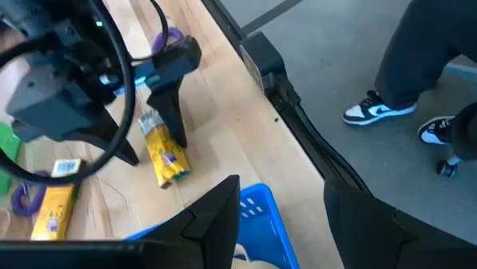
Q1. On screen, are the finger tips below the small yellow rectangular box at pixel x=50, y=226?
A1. No.

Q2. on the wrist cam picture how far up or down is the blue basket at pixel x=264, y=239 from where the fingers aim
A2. Down 10.2 cm.

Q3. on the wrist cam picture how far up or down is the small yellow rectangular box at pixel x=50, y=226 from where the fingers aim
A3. Down 12.3 cm.

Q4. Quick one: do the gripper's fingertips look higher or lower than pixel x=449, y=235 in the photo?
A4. Higher.

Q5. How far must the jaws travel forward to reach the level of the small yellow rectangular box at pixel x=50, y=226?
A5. 13.5 cm.

